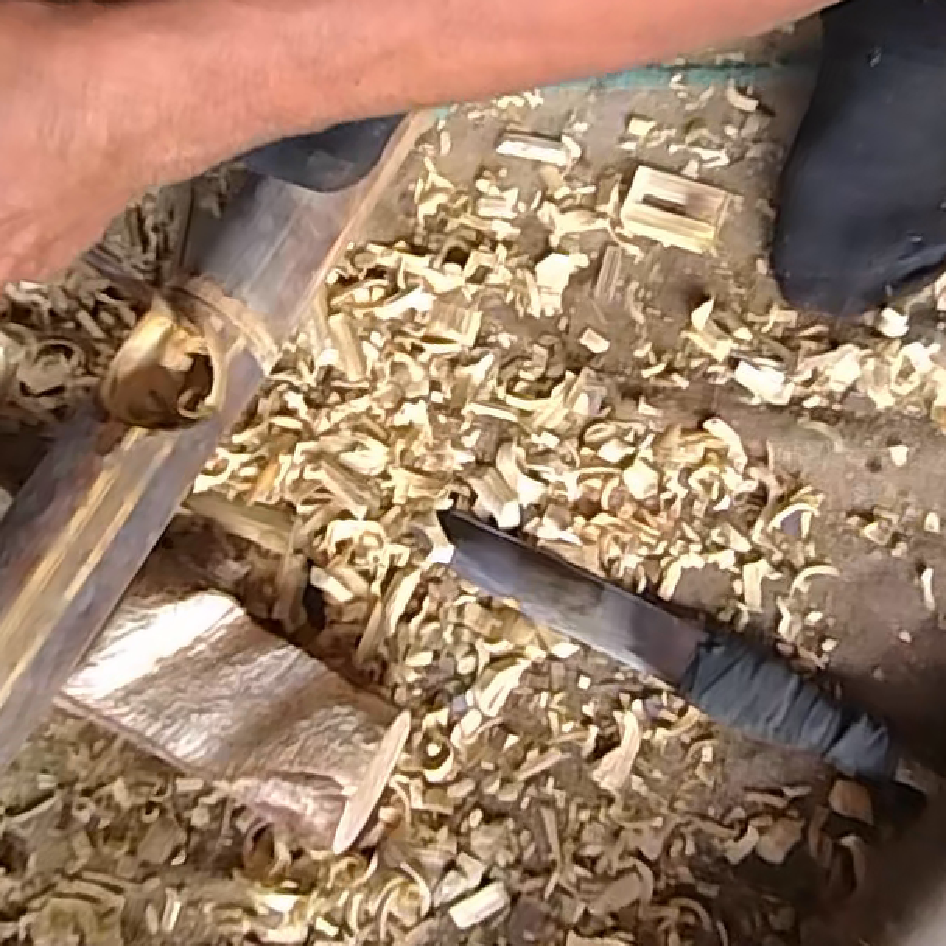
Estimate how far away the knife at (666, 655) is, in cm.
46.0
